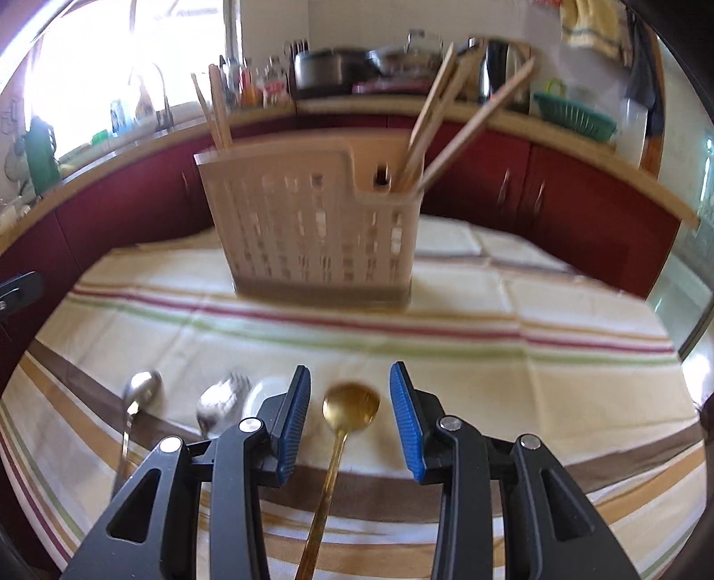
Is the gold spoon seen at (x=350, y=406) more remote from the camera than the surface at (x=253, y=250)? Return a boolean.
False
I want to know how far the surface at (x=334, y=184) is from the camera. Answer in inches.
Depth: 6.8 in.
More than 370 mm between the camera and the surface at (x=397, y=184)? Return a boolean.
False
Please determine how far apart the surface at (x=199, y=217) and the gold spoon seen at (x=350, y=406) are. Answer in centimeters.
About 72.2 cm, straight-line.
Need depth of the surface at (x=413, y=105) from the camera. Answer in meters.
Roughly 0.483 m.
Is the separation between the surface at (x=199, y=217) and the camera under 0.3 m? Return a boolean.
False
